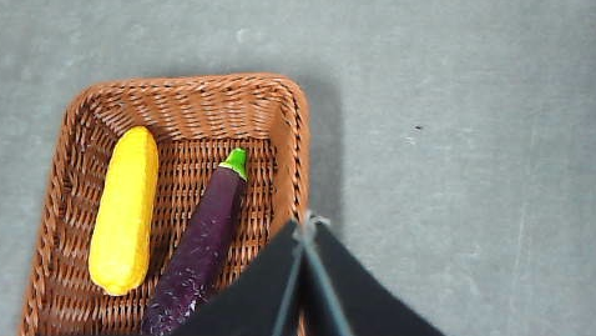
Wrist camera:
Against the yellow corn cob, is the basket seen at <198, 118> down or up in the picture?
up

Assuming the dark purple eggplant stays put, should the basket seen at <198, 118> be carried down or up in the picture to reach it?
down

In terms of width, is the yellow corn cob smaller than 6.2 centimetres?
Yes.

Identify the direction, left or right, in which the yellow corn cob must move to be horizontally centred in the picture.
right

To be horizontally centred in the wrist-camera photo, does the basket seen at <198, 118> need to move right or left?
right

